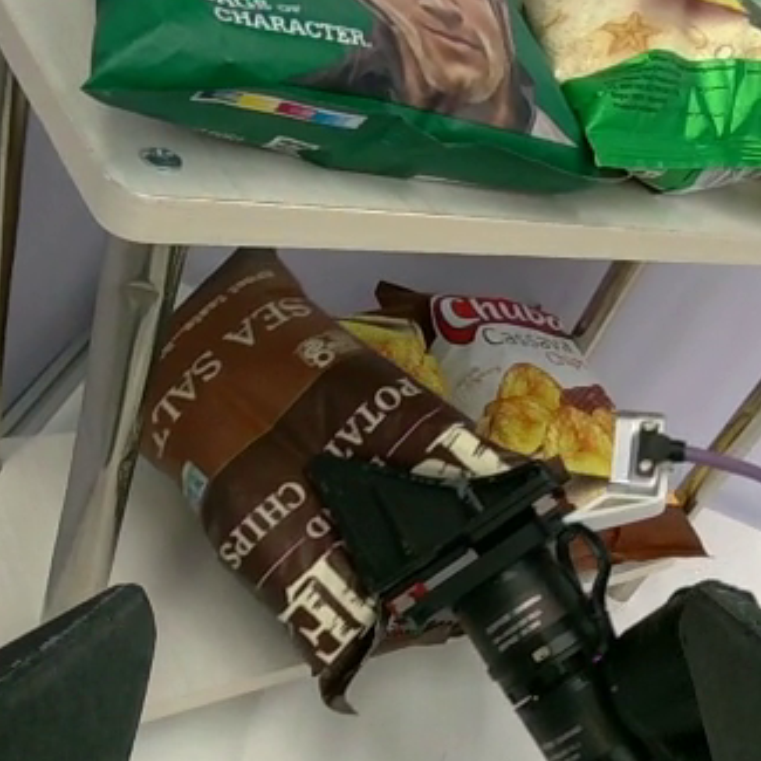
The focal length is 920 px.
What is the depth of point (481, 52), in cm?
30.1
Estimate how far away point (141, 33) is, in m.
0.232
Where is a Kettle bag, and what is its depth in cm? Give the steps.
Position in the image: (261, 432)
Opposite edges: (218, 554), (384, 359)
Size in the image = sqrt((384 - 218)**2 + (554 - 359)**2) = 256 px
True size ~ 12.9 cm
Depth = focal length * true size / size in the image = 920 * 12.9 / 256 = 46.4 cm
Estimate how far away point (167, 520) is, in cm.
54.5
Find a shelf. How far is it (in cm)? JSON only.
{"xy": [457, 209], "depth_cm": 31.9}
